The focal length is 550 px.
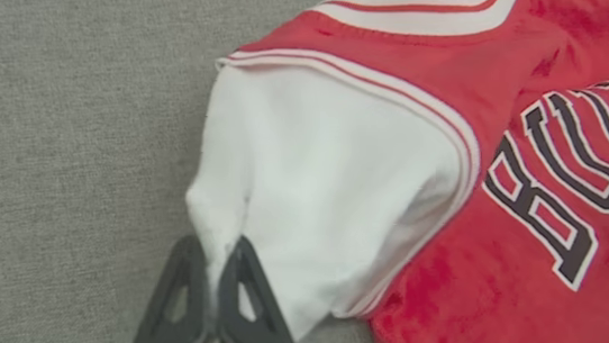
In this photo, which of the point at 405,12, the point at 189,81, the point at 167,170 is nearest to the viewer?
the point at 167,170

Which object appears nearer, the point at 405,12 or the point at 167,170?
the point at 167,170

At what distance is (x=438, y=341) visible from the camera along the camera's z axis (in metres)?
0.203

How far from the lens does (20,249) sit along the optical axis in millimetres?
179

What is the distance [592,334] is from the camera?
214mm

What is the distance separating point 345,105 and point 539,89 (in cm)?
14.4

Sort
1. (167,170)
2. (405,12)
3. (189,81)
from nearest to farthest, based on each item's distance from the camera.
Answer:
(167,170) < (189,81) < (405,12)

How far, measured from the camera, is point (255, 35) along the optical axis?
264 millimetres

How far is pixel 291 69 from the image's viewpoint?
0.599ft

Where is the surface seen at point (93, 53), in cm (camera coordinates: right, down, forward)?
(-9.1, -5.2, 22.9)

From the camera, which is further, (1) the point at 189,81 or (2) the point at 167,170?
(1) the point at 189,81

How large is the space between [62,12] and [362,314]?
181 millimetres

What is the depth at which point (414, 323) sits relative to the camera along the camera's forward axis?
205 millimetres

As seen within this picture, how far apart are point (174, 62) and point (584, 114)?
0.599 ft

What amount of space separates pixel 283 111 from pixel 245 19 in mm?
115

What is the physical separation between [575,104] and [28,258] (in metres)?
0.241

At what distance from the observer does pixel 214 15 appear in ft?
0.861

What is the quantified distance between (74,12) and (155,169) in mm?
87

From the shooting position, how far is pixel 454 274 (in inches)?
8.65

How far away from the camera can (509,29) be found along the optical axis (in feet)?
0.949

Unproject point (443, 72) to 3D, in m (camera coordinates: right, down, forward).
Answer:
(0.055, -0.040, 0.242)

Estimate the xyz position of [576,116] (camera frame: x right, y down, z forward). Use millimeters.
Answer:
(117, -23, 269)
